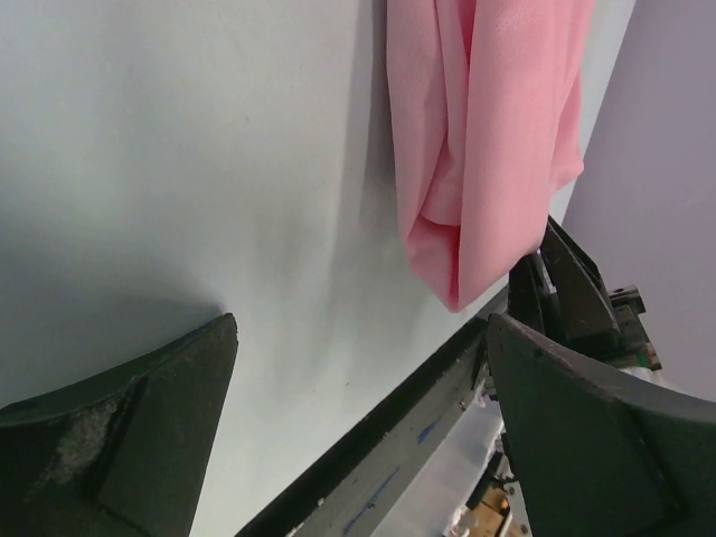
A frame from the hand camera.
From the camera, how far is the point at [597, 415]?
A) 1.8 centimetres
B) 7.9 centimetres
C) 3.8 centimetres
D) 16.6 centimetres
B
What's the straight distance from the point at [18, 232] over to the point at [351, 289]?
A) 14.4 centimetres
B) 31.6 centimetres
A
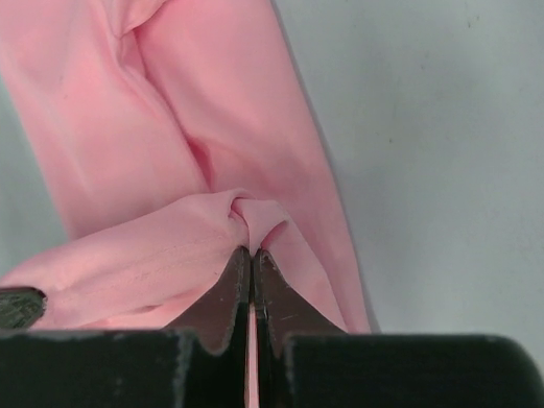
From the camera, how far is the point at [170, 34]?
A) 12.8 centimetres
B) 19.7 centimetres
B
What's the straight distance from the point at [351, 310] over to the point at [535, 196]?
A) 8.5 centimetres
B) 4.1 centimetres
A
